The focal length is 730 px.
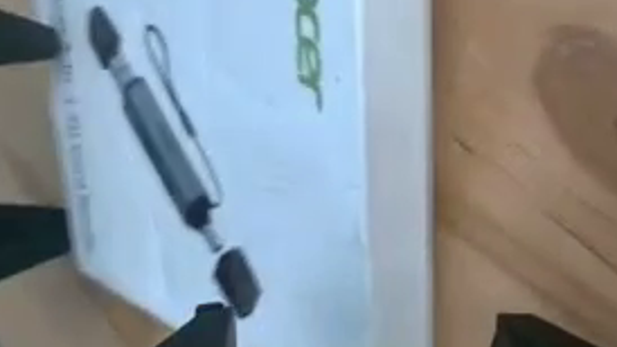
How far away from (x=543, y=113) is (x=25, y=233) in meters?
0.15

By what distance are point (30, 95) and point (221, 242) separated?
0.12m

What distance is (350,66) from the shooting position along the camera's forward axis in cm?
10.3

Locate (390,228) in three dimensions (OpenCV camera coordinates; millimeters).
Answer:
(12, 8, 107)

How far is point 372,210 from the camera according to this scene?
10.6 cm

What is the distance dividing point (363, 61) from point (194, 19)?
0.129 feet

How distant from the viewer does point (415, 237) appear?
0.359 ft

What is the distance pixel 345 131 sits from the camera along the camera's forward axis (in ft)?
0.34

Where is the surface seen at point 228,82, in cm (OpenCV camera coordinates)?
(-1.3, -1.5, 12.4)

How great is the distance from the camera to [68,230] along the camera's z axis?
0.20 metres

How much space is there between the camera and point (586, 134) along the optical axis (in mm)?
92

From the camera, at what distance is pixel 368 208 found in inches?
4.15

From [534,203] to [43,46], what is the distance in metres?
0.12

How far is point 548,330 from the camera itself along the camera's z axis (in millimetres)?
94

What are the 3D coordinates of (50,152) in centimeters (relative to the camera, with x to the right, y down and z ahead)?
(-7.8, -0.6, 22.1)

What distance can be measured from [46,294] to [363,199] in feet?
0.61

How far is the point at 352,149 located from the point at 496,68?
2.2 centimetres

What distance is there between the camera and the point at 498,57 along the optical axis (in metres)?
0.10

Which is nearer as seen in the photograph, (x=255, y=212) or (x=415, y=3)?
(x=415, y=3)
